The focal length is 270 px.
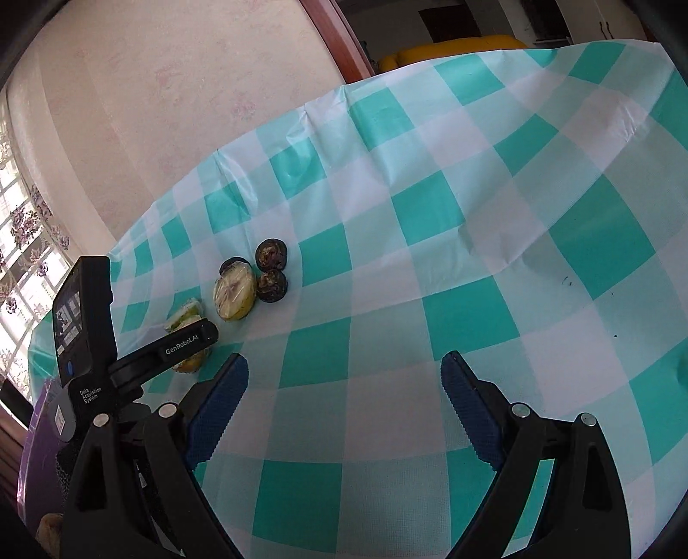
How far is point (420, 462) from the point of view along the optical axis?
109 millimetres

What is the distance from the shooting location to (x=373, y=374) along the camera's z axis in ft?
0.531

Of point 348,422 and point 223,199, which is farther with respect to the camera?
point 223,199

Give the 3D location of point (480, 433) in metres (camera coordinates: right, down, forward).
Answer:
(0.045, 0.049, 0.070)

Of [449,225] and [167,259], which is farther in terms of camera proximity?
[167,259]

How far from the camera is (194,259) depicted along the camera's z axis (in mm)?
340

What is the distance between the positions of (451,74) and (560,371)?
0.922ft

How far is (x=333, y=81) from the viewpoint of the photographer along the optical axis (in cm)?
48.6

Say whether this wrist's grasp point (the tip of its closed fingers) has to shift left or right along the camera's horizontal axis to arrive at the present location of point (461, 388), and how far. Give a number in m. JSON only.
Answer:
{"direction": "right", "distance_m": 0.044}

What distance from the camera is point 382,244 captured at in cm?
24.0

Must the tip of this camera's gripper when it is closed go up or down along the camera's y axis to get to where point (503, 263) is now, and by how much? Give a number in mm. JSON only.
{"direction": "up", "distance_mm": 52}

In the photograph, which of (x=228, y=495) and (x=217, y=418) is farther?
(x=228, y=495)

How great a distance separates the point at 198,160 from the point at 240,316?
666 mm

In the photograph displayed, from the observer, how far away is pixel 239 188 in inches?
11.93

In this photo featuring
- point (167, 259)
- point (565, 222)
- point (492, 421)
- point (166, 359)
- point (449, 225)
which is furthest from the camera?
point (167, 259)

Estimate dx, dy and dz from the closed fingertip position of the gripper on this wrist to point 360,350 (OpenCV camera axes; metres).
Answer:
(0.009, 0.009, 0.052)

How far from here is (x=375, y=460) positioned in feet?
0.391

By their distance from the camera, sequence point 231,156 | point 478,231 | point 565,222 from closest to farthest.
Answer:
point 565,222, point 478,231, point 231,156

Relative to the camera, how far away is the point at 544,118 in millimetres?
135

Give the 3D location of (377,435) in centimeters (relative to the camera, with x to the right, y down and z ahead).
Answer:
(1.8, 8.4, 13.0)

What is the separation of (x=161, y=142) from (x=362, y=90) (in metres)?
0.771

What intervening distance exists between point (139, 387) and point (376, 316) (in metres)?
0.178

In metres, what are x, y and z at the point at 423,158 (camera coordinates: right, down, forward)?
(0.075, -0.122, 0.226)

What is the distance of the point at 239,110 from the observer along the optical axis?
55.2cm

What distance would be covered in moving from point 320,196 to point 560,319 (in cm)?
25.5

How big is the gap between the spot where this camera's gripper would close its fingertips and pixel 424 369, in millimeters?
52

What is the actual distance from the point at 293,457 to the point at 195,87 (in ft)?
2.789
